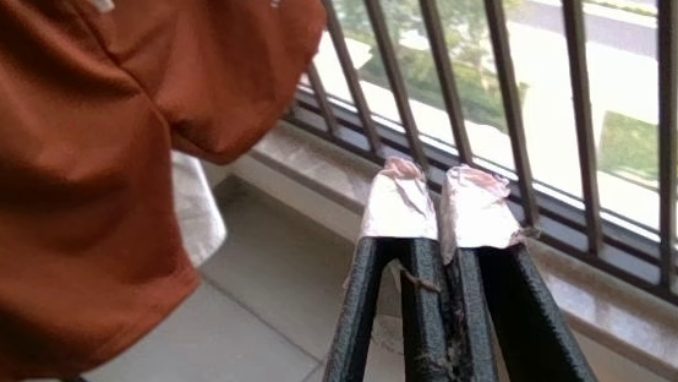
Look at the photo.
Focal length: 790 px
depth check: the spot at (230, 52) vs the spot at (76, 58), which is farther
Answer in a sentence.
My answer is the spot at (230, 52).
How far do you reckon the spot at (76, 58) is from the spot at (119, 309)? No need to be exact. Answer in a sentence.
It comes to 0.18 m.
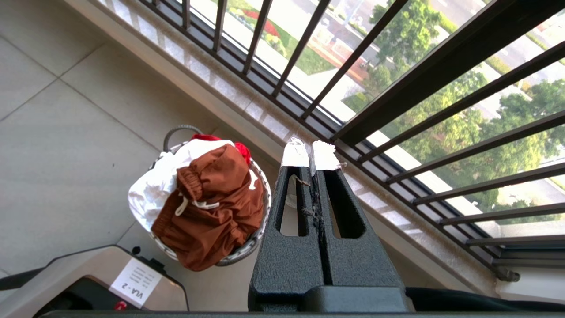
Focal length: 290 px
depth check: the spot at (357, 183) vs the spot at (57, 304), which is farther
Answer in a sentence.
My answer is the spot at (357, 183).
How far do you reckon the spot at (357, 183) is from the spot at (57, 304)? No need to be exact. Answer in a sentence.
It comes to 1.01 m.
